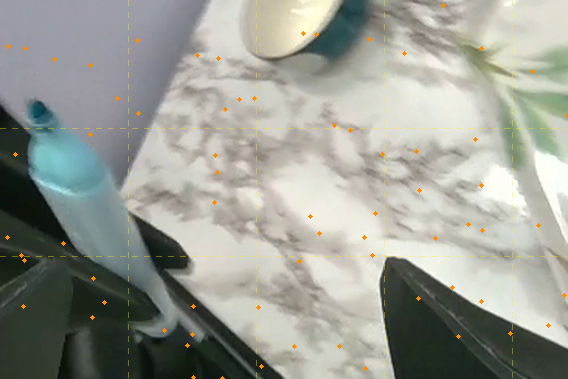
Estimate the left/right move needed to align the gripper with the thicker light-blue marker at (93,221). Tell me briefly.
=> Just about 3.6 cm left.
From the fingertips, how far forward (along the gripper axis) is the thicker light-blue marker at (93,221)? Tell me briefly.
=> Approx. 2.1 cm.
